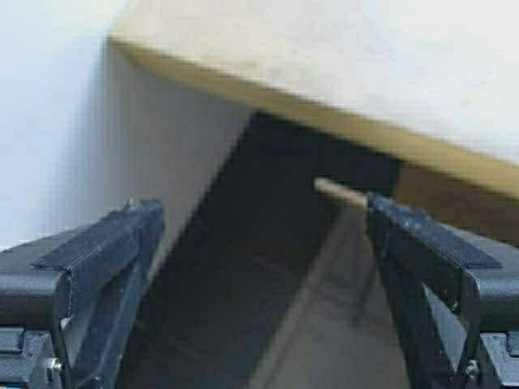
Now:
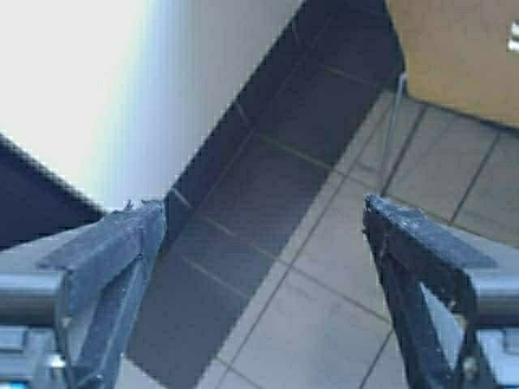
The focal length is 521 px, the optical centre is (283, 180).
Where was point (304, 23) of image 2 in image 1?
out of view
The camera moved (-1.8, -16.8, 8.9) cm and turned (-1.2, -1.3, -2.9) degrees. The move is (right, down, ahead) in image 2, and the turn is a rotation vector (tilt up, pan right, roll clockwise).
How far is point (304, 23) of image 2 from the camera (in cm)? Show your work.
Match in image 1: out of view, so can't triangulate
Depth by eye ≈ 146.0 cm
